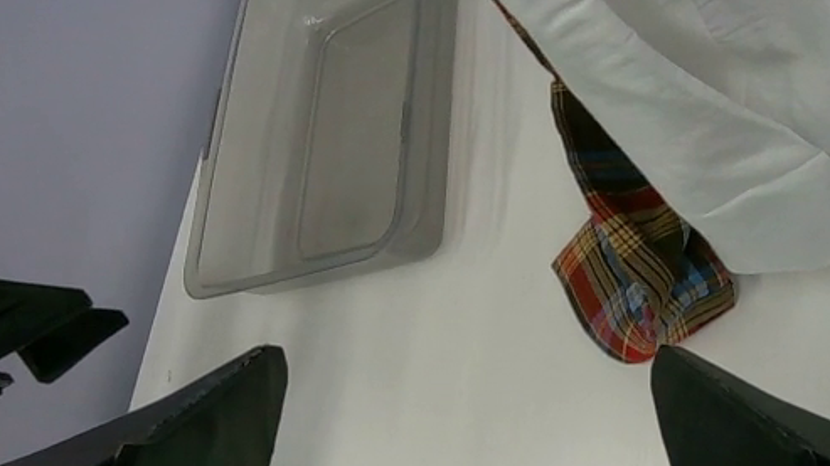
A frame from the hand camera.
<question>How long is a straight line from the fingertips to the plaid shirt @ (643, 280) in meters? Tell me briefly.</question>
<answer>0.256 m.</answer>
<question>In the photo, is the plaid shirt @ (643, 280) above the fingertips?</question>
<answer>Yes.</answer>
